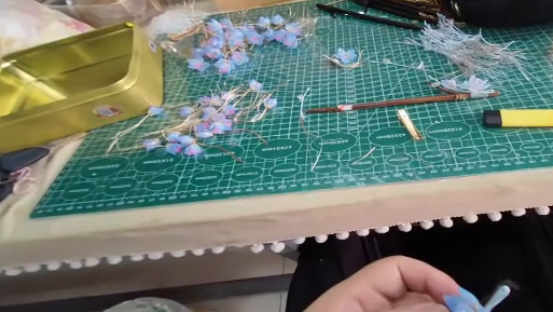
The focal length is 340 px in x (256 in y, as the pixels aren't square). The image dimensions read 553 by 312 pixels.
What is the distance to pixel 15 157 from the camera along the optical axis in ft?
1.456

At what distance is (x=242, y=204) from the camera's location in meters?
0.311

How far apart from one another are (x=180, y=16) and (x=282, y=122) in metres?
0.388

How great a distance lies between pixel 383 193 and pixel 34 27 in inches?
24.17

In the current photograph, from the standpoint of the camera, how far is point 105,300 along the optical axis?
122.0cm

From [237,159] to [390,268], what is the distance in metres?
0.211

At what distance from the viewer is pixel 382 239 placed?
0.412 meters

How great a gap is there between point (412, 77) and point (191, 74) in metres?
0.288

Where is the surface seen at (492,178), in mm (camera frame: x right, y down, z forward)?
(168, 25, 236)

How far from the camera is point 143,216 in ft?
1.117

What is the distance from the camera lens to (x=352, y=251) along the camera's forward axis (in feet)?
1.318

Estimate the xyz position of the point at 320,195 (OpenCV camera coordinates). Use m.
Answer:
(0.039, 0.044, 0.287)

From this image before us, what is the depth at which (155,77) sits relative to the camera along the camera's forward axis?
0.471m

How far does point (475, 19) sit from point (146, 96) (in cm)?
41.4

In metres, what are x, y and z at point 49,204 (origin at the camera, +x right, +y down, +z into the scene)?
(-0.205, 0.059, 0.400)

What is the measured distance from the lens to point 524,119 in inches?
9.99

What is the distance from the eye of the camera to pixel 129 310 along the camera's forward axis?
0.937 meters
